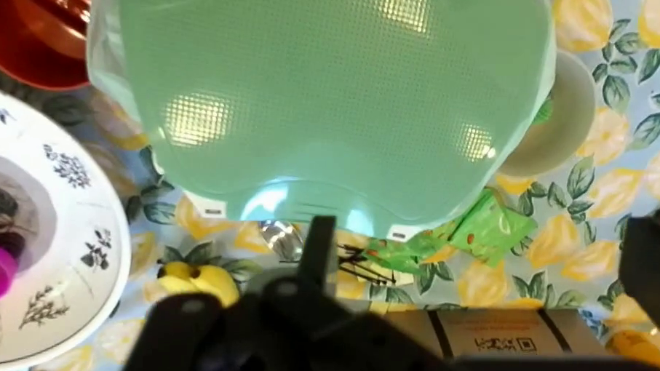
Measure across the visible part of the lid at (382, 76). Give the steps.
Real size ≈ 28.0 cm
Edge pixels: (129, 76), (552, 76)
Apparent size = 552 - 129 = 423 px
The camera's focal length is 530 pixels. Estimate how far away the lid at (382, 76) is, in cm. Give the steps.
Distance from the camera = focal length · real size / apparent size = 530 · 28.0 / 423 = 35.1 cm
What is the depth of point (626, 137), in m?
0.683
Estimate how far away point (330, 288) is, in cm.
13.5
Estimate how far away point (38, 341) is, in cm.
61.8
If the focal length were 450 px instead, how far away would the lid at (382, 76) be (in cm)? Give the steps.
Distance from the camera = focal length · real size / apparent size = 450 · 28.0 / 423 = 29.8 cm
